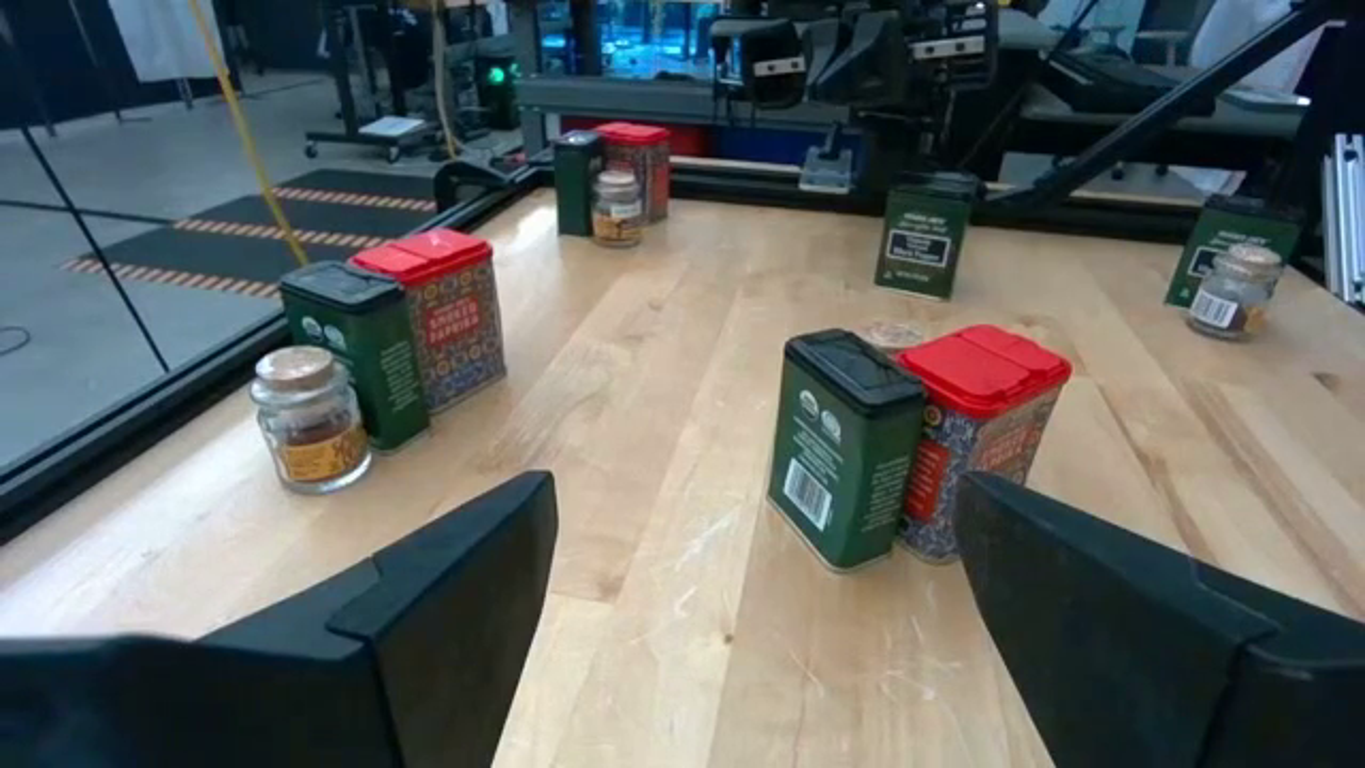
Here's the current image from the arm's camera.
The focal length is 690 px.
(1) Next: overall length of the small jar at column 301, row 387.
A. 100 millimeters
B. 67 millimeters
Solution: B
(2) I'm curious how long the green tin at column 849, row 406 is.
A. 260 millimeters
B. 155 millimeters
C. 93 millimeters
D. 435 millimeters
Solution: C
